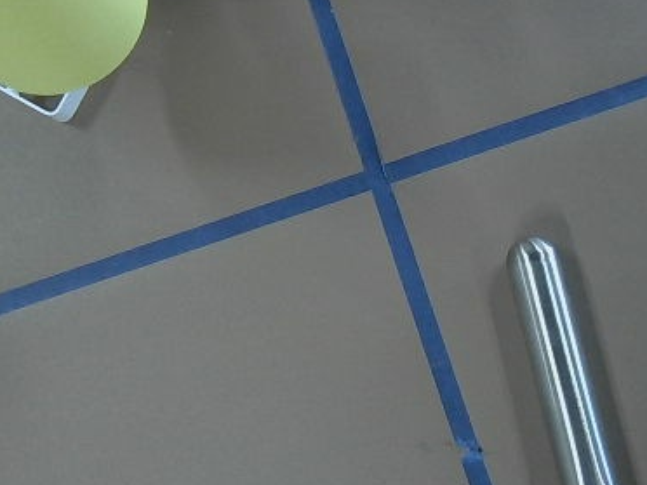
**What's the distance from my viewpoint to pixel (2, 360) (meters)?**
0.40 m

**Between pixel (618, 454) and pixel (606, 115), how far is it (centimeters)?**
16 cm

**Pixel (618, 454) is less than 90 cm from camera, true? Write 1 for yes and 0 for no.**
1

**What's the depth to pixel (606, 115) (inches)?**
15 in

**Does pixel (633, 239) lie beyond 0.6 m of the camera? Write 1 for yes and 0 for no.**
0

